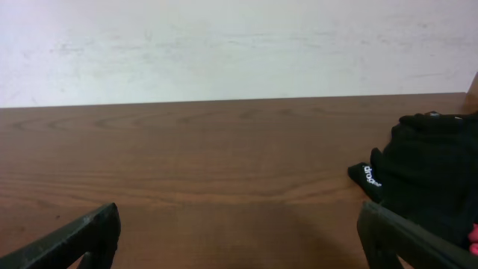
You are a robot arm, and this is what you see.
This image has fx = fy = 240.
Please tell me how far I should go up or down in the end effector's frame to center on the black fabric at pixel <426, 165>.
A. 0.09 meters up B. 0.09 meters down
B. 0.09 meters down
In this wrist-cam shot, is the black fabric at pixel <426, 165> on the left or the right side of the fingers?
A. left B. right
B. right
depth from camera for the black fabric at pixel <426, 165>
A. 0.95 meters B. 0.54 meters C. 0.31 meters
C. 0.31 meters
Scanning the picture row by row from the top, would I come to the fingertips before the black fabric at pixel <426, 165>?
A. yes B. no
B. no
